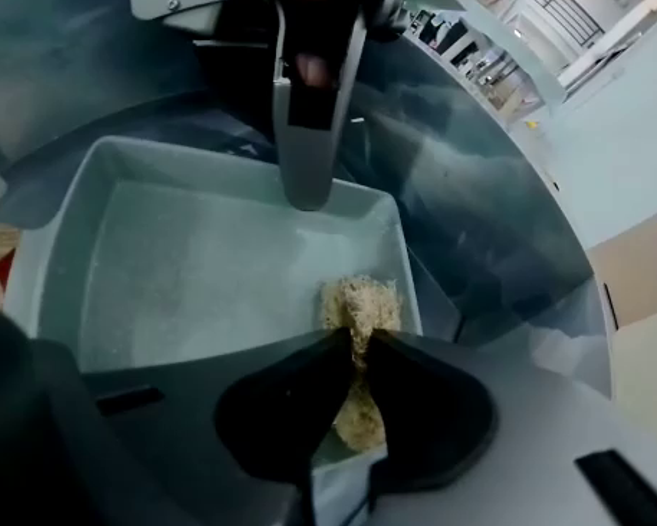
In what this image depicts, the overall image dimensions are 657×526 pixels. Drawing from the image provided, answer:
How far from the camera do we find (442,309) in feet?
0.649

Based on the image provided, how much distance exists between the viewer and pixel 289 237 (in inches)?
5.97

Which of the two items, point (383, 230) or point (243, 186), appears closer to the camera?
point (243, 186)

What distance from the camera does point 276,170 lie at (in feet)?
0.397

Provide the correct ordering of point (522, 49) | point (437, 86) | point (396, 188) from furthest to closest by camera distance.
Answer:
point (522, 49) → point (396, 188) → point (437, 86)

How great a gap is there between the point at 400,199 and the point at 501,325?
0.143m

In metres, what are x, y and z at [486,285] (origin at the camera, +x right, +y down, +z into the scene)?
(0.140, 0.025, 0.164)

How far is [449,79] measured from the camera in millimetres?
92

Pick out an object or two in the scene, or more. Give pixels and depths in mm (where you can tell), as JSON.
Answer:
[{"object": "scrubber", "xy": [363, 302]}, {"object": "pan", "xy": [178, 283], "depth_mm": 117}]

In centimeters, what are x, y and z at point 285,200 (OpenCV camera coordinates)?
(-3.1, -4.3, 14.6)

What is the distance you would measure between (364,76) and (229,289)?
179mm

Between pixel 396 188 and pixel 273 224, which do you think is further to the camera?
pixel 396 188

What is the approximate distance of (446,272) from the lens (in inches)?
7.43

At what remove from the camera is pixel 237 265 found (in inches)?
5.25

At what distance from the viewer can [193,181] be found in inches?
4.79

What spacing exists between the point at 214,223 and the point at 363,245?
0.105 meters

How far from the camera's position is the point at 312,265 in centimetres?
15.4

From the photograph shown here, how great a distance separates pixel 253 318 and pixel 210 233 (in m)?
0.058
